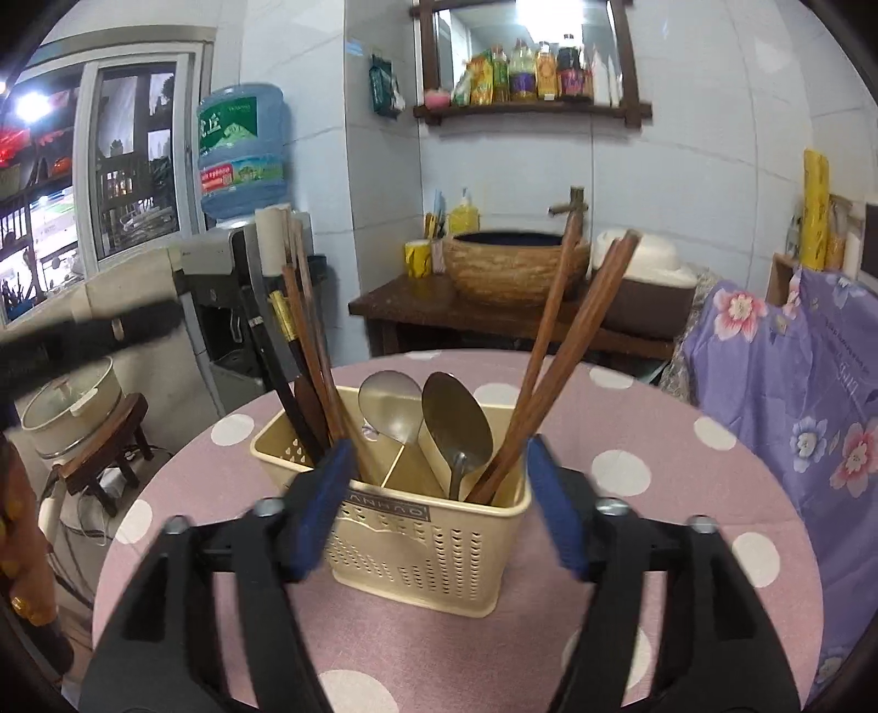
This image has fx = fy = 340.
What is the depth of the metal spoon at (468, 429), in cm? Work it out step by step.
Actual size: about 2.5 cm
Edges: (434, 440), (488, 423)
Apparent size = sqrt((488 - 434)^2 + (440 - 423)^2) = 57 px
Depth = focal length * actual size / apparent size = 340 * 2.5 / 57 = 14.9 cm
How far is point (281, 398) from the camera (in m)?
0.18
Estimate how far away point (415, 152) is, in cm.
101.9
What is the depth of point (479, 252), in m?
0.70
